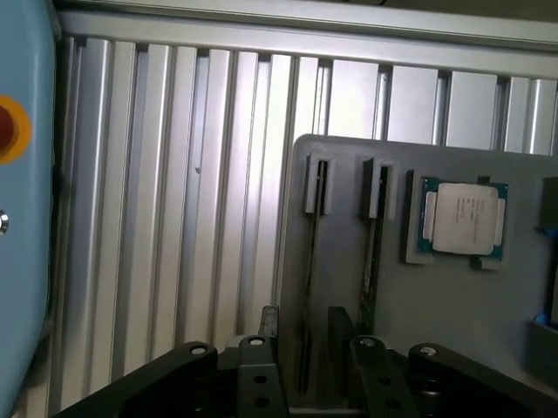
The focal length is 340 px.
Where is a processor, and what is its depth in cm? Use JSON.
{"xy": [462, 217], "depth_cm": 20.6}
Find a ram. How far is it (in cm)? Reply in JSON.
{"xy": [310, 261], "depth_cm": 21.7}
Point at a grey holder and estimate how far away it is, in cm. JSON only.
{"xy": [453, 335], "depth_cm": 22.0}
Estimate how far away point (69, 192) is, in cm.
22.3
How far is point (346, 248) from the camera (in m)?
0.218
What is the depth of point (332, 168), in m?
0.195
